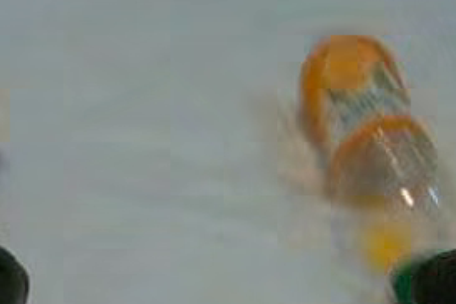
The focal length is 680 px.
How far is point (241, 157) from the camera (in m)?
0.374
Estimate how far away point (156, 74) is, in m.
0.441
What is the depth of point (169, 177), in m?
0.363
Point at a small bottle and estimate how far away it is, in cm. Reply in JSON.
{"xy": [376, 151], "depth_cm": 32.2}
